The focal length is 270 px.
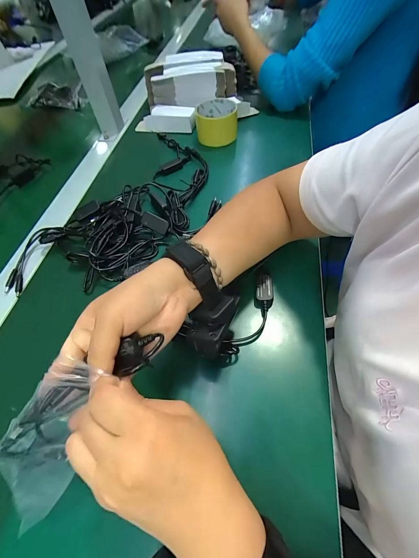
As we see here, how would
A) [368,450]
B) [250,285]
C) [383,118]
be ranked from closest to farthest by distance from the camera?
[368,450] < [250,285] < [383,118]

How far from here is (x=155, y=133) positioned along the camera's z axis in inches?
23.33

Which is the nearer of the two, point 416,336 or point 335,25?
point 416,336

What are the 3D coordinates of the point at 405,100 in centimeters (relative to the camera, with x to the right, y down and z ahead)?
(45.1, -41.1, 63.3)

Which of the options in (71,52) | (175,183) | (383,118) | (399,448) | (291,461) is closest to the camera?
(399,448)

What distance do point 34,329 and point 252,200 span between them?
0.366 meters

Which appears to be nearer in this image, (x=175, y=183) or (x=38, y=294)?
(x=38, y=294)

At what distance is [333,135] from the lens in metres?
0.673

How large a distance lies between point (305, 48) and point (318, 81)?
0.063m

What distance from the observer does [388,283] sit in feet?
0.664

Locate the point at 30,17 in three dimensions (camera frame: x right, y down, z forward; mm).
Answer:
(-940, -1376, 1445)

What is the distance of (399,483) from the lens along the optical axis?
172 mm

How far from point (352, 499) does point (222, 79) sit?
2.370 feet

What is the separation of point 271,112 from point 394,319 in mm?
594

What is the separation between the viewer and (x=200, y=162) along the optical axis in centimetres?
51.6

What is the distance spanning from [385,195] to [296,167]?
136 mm

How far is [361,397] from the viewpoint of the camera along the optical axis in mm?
234

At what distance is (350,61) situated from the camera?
0.534 metres

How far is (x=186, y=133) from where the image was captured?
23.12 inches

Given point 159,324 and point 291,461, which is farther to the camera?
point 291,461

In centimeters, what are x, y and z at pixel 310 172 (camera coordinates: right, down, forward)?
(10.0, -10.5, 27.1)

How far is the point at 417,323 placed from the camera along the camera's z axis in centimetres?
18.4

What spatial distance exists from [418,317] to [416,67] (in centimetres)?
65.8
